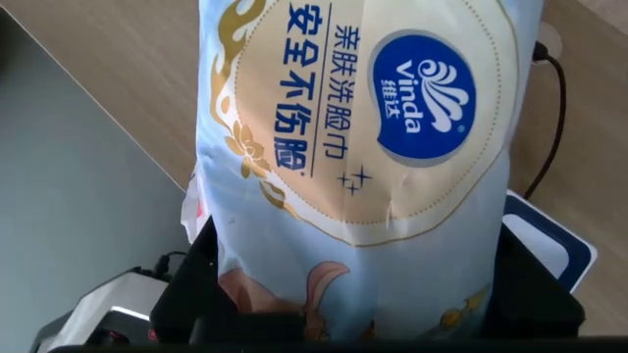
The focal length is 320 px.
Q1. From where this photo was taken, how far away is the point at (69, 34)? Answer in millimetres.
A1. That's 335 millimetres.

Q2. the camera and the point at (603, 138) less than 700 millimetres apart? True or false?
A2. true

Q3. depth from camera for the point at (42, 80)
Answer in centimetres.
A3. Roughly 101.4 centimetres from the viewpoint.

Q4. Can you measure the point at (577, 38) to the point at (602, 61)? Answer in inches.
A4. About 1.3 inches, straight-line.

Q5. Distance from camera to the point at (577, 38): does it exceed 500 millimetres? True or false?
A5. false

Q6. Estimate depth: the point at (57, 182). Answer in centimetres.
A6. Its depth is about 95.9 centimetres.

